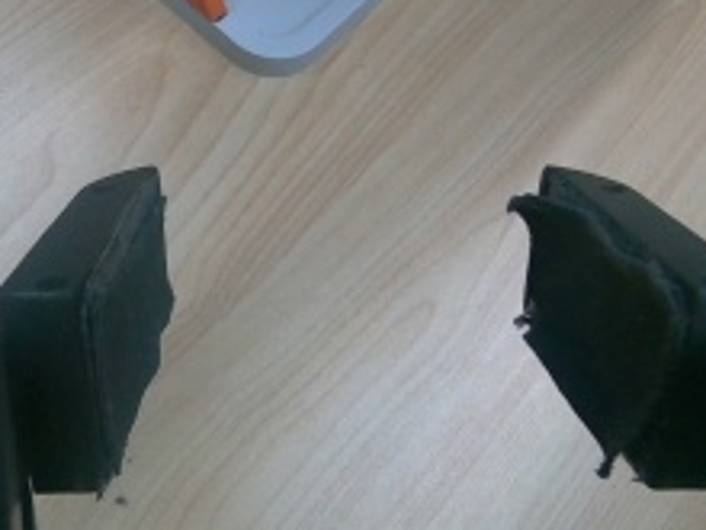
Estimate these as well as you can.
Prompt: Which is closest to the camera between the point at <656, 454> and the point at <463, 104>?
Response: The point at <656, 454>.

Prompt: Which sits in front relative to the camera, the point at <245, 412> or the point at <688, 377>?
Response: The point at <688, 377>.

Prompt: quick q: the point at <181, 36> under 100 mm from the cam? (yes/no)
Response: No.

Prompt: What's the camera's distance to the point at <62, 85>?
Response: 231 mm.

